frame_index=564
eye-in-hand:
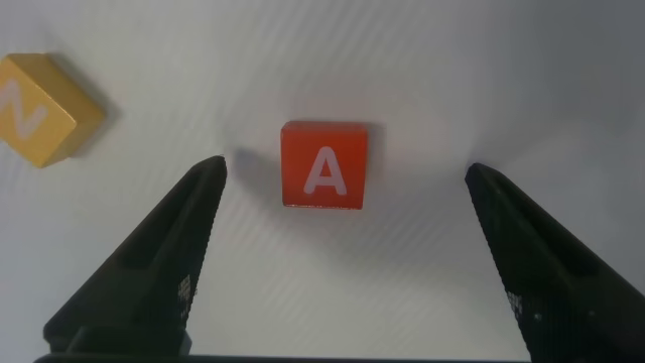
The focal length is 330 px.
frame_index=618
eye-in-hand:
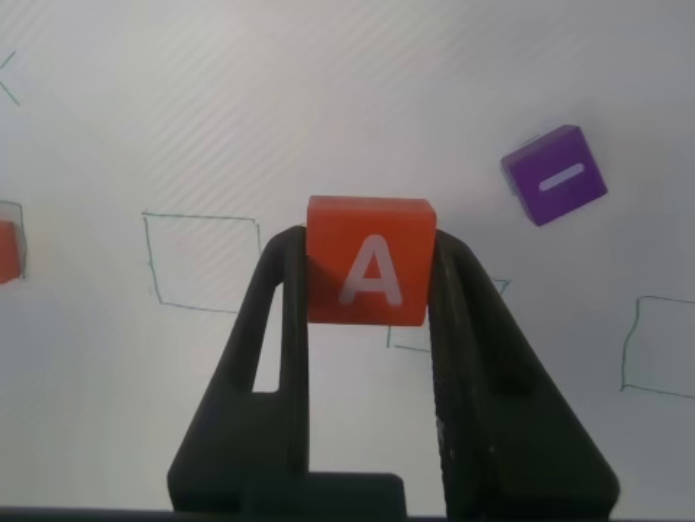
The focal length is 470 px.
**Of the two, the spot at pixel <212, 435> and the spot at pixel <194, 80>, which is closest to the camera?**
The spot at pixel <212, 435> sits closer.

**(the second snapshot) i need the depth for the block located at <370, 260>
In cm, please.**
It's roughly 11.2 centimeters from the lens.

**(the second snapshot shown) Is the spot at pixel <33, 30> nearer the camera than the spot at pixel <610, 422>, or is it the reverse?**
the spot at pixel <33, 30>

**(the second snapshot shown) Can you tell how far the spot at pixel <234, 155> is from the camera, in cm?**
Around 21.2 centimeters.

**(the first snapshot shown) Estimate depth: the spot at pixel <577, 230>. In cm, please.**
13.6 centimeters from the camera.

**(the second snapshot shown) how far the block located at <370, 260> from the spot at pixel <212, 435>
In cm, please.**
Approximately 5.7 centimeters.

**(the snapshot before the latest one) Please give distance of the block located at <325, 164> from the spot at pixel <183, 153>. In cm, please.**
My estimate is 6.1 centimeters.

